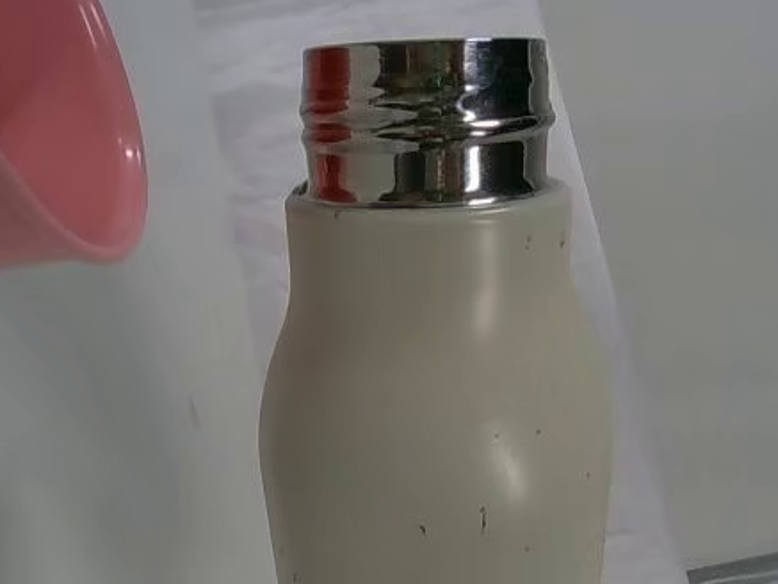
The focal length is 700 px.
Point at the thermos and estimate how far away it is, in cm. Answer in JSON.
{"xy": [442, 492], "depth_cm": 11.7}
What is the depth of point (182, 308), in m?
0.406
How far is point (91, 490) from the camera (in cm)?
26.1
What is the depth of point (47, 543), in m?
0.225
